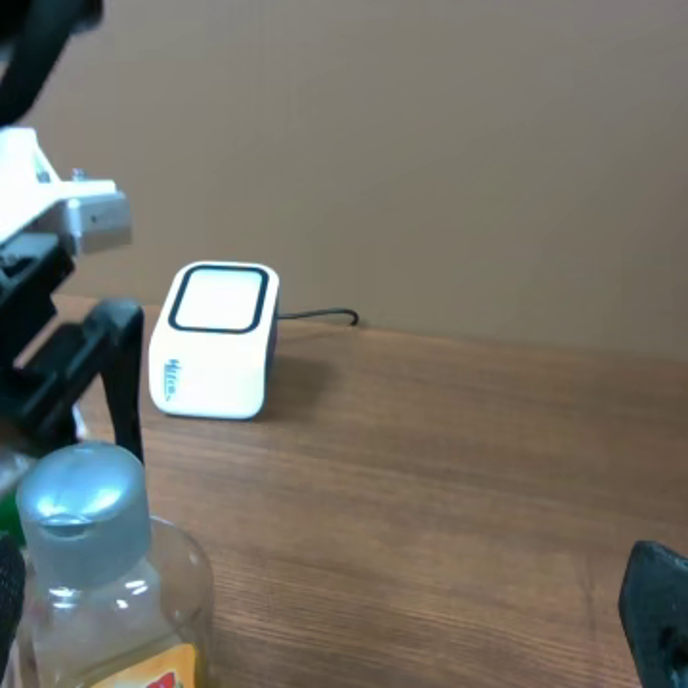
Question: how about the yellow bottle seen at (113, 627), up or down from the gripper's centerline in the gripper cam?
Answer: down

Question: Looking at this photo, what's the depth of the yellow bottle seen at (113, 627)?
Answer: about 16.3cm

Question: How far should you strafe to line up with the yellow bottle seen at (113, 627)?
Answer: 5.6cm left

